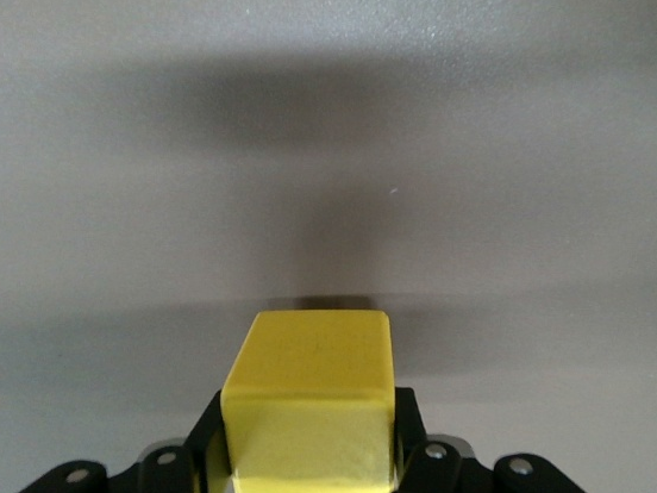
Query: In the actual world, the point at 266,195 is how far from the point at 615,111? [centimetres]
Result: 12.6 centimetres
Query: Depth to the point at 327,168, please. [centimetres]
Result: 16.7 centimetres
Query: Would you say the point at 5,191 lies more than 36 centimetres from where the camera is? Write 1 for yes and 0 for no.
Result: 0
